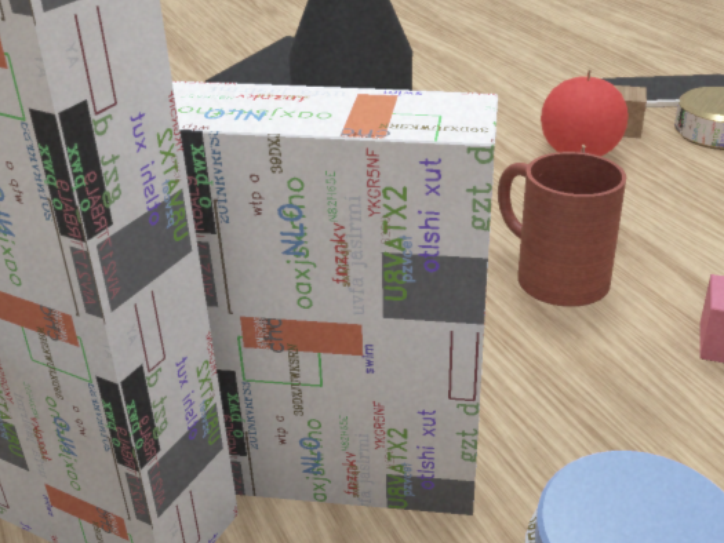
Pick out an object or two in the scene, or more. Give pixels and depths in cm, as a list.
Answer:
- mug [566, 225]: 58.6 cm
- can [721, 117]: 81.1 cm
- box [345, 285]: 39.6 cm

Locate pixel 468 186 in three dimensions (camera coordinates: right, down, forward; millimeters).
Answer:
(44, -35, 358)

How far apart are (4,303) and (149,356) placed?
0.062 m

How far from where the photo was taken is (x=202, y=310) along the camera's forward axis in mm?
395

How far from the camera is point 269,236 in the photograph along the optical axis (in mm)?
387

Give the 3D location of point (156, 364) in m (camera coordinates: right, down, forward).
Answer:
(-0.087, 0.039, 0.375)

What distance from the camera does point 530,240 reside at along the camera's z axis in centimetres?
61.4

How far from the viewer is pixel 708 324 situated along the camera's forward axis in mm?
551

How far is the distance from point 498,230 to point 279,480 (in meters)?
0.322

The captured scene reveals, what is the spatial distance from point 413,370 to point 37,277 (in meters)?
0.172

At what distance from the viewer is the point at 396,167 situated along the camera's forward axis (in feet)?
1.177

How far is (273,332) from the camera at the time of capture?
41.7 centimetres

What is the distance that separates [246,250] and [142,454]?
9.9 cm

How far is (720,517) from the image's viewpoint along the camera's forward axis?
1.100 ft

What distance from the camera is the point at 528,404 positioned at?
0.537 metres
